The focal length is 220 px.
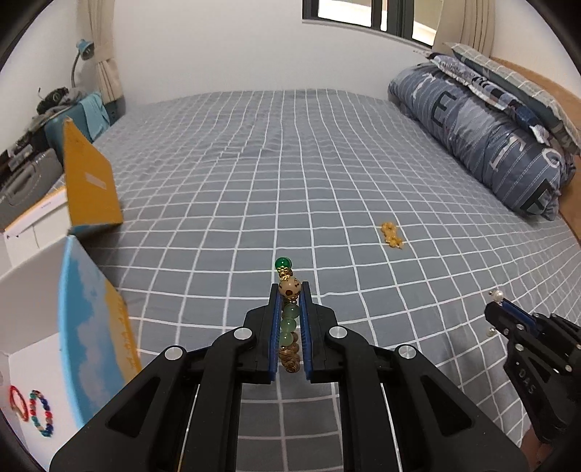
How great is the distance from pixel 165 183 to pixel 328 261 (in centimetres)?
37.4

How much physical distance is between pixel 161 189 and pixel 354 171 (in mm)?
418

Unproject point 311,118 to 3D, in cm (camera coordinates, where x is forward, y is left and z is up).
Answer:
(72.2, -8.1, 43.5)

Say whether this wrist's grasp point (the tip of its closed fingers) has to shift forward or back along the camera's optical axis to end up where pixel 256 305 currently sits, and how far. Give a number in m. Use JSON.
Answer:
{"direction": "forward", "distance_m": 0.097}

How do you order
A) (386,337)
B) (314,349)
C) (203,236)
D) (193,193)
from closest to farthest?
(314,349) < (386,337) < (203,236) < (193,193)

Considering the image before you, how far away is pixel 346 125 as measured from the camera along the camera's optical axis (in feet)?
2.29

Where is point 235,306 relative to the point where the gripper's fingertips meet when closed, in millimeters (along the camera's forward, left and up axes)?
(95, 56, -38)

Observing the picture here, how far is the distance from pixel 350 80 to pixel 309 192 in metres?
0.88

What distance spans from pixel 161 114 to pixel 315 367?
106.2cm

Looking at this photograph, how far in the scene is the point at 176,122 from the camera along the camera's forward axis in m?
0.70

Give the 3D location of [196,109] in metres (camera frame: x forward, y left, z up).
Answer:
(0.758, 0.383, 0.534)

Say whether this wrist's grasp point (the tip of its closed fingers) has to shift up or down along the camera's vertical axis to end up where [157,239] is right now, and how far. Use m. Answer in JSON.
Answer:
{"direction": "up", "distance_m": 0.034}

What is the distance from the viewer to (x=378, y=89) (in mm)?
892

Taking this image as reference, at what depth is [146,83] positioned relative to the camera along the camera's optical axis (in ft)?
2.52

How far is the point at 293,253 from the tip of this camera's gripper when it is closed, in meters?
0.15

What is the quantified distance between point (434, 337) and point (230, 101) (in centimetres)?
101.0

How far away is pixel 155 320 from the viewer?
0.20 meters

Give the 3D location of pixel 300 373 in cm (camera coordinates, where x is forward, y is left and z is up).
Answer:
(17.8, -1.1, -12.4)

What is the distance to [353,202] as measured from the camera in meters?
0.38

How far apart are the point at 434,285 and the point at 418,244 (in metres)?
0.07

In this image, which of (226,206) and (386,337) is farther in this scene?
(226,206)

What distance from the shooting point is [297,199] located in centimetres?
37.6

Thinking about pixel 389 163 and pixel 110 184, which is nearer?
pixel 110 184

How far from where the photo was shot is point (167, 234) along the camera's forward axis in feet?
0.99

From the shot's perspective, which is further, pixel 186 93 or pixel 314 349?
pixel 186 93

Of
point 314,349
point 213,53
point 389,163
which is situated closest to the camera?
point 314,349

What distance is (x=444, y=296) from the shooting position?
0.763 ft
